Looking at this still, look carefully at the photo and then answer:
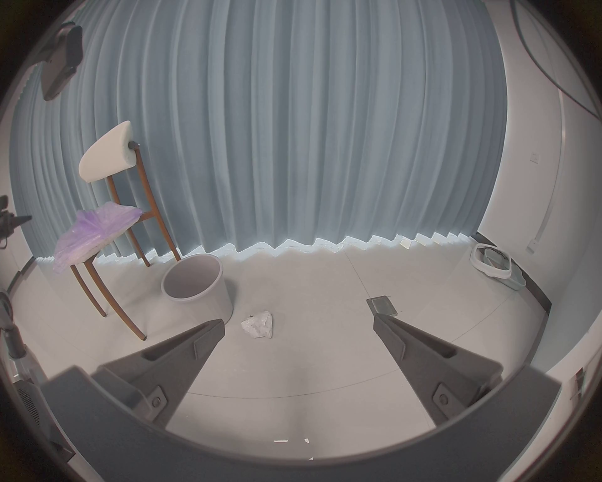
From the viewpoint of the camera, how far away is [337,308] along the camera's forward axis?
65.3cm

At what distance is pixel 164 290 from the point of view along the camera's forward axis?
1.390 ft

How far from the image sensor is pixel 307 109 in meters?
0.61

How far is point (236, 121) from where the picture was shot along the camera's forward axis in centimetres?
60.4

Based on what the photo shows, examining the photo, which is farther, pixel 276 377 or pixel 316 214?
pixel 316 214

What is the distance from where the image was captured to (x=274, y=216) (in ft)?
2.79

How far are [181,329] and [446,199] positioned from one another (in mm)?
1694

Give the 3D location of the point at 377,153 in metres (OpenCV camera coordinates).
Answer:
(0.411, -0.467, 0.744)

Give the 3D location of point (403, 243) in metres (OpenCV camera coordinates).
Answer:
(0.753, 0.009, 1.057)

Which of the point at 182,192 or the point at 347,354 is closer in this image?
the point at 347,354

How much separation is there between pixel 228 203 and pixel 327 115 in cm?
63.8

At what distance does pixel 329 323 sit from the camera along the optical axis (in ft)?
1.96

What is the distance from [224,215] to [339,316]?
79.9 centimetres

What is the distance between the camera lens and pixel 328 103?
0.59 metres

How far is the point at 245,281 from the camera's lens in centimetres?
77.7

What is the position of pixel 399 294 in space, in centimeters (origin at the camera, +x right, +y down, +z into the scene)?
(48.8, 25.6, 69.5)

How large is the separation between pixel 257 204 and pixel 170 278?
57.3 cm

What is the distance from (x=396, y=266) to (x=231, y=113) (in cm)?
116.4

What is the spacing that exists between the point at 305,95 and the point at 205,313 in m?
0.96

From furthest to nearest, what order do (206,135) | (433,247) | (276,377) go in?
1. (433,247)
2. (206,135)
3. (276,377)

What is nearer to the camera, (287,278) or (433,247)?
(287,278)

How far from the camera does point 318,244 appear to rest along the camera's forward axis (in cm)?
104.2

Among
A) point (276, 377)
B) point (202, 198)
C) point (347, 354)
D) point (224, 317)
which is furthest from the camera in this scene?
point (202, 198)
